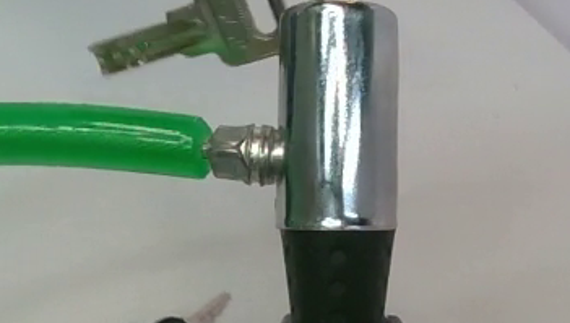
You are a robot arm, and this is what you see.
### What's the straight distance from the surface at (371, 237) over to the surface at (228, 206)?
approx. 0.245 meters

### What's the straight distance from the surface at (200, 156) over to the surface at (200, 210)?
approx. 0.228 meters

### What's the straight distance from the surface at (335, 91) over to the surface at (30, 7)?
approx. 0.360 meters

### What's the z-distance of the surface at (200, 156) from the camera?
approx. 0.128 meters

